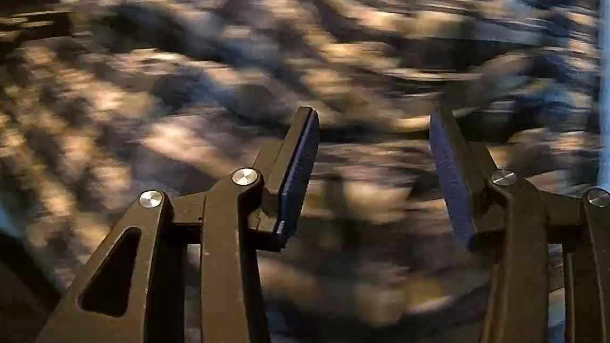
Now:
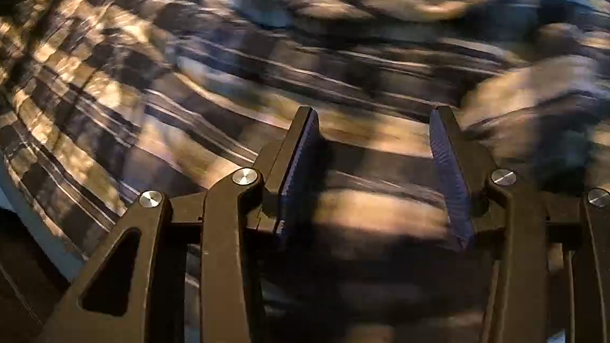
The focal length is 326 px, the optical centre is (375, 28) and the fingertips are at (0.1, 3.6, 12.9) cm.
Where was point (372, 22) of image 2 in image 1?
[353, 128]
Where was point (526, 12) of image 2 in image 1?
[503, 118]
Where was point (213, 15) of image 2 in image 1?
[206, 109]
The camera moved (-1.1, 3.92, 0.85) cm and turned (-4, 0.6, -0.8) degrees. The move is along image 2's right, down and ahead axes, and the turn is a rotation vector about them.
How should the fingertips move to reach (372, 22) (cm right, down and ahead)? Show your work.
Same point in image 1: (353, 128)
Lens distortion: small
Without the rotation = (353, 128) rotated by (4, -0.6, 0.8) degrees = (349, 103)
Disparity in y = 103 - 22 = 81 px
Pixels from centre = 103 - 28 = 75 px
Depth = (focal length × move down - pixels from centre × move ahead) / disparity = (326 × 3.92 - 75 × 0.85) / 81 = (1277.92 - 63.75) / 81 = 1214.17 / 81 = 15.0 cm
Right of the camera = (x - centre x) × depth / focal length = (372 - 375) × 15.0 / 326 = -0.1 cm
Down from the camera = (y - centre y) × depth / focal length = (22 - 28) × 15.0 / 326 = -0.3 cm
From the fingertips = (right, down, depth) - fingertips = (-0.1, -0.3, 15.0) - (0.1, 3.6, 12.9) = (-0.2, -3.9, 2.1) cm
Between the fingers? no
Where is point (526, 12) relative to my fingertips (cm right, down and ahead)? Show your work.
Same point in image 1: (503, 118)
Lens distortion: too large to triangulate
Depth by eye ≈ 13.6 cm
Right of the camera ≈ 6.8 cm
Down from the camera ≈ -0.7 cm
From the fingertips = (right, down, depth) - fingertips = (6.8, -0.7, 13.6) - (0.1, 3.6, 12.9) = (6.7, -4.3, 0.7) cm
Between the fingers? no
